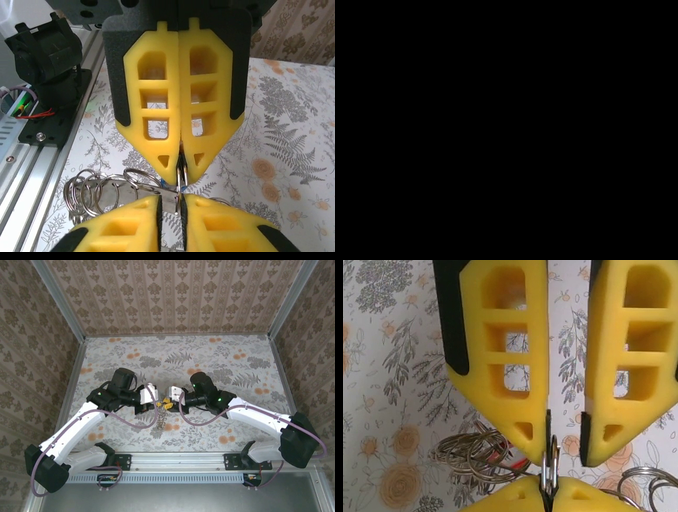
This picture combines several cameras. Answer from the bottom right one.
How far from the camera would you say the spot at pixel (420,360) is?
I'd say 37.8 cm.

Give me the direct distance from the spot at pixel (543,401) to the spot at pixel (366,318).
About 38.9 cm, straight-line.

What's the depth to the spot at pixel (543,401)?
I'd estimate 9.0 cm.

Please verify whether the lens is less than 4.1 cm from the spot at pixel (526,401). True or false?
False.

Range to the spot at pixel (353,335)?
Around 41.6 cm.

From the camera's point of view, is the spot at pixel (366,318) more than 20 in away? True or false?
False.

